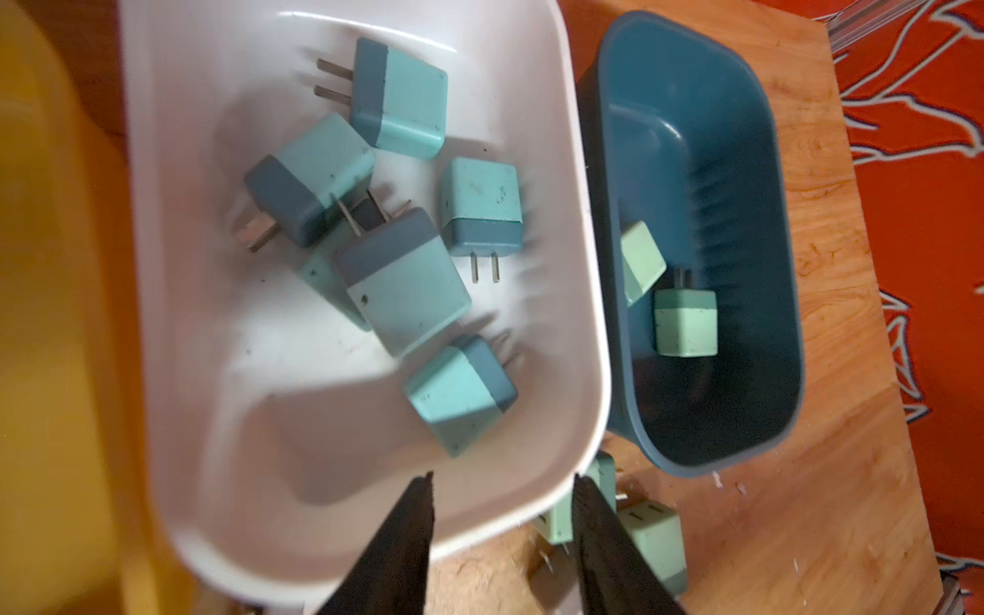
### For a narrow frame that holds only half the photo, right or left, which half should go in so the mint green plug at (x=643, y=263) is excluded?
left

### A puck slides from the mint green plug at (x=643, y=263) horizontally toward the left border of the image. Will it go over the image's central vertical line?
yes

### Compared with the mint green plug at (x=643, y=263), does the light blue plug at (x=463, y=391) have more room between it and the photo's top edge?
yes

